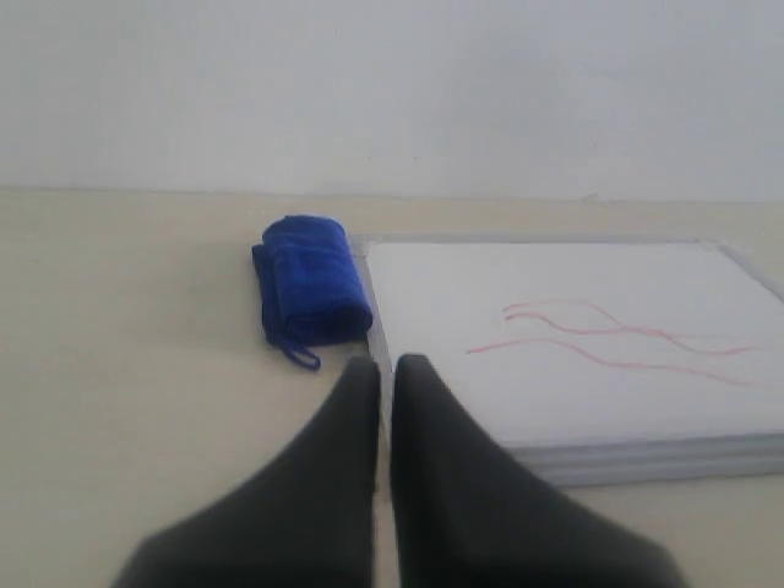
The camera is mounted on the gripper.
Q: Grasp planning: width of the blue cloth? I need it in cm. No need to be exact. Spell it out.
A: eight centimetres
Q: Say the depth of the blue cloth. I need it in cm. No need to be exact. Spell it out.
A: forty-five centimetres
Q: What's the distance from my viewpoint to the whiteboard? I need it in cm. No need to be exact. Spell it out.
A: forty-seven centimetres
